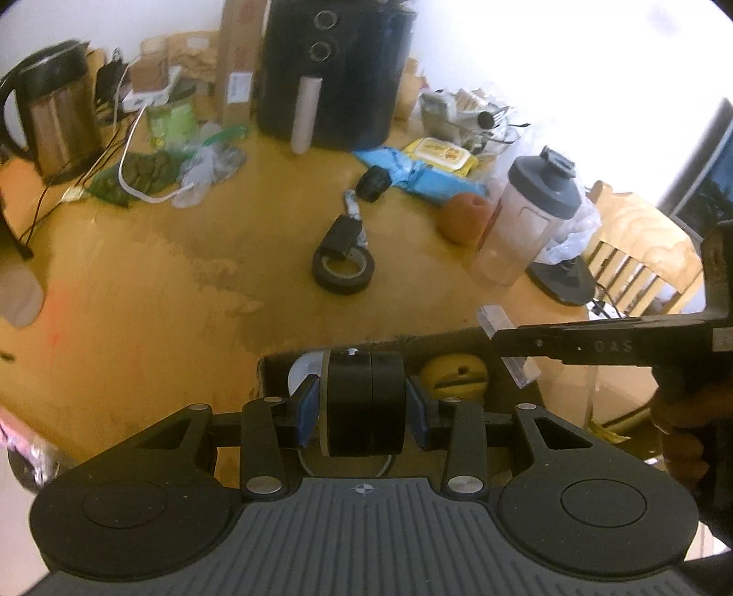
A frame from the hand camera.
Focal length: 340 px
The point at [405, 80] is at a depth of 65.4 centimetres.
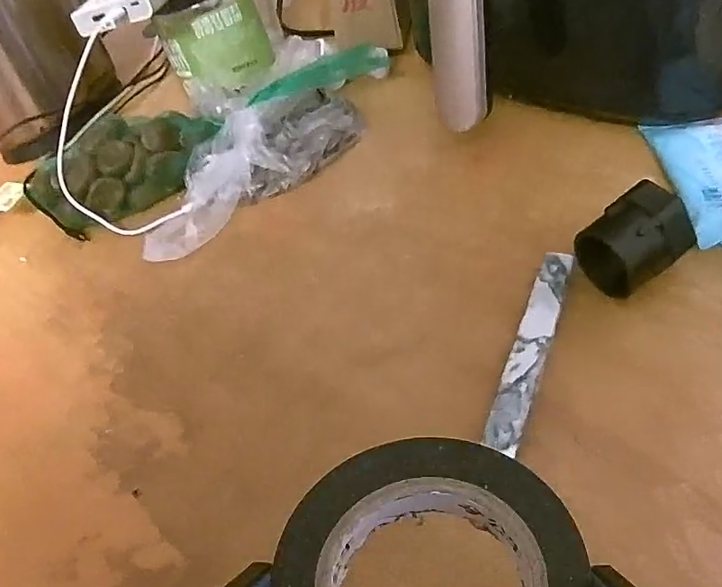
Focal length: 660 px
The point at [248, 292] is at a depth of 38.6 centimetres.
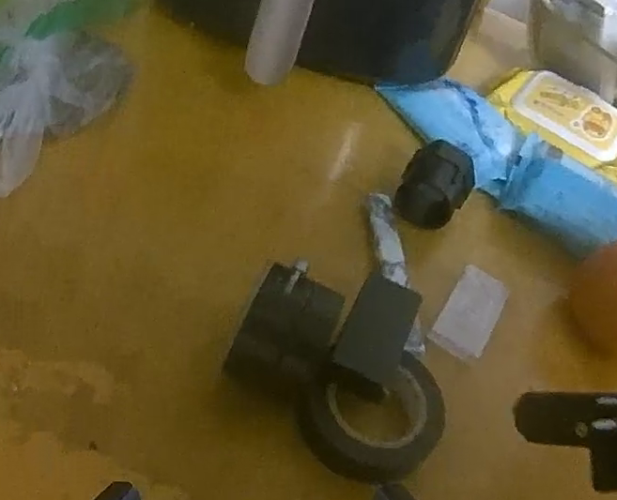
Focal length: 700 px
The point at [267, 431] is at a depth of 32.7 centimetres.
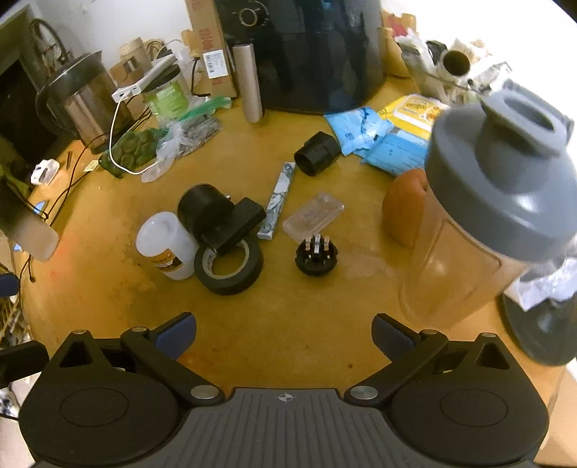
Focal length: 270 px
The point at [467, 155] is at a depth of 8.7 centimetres.
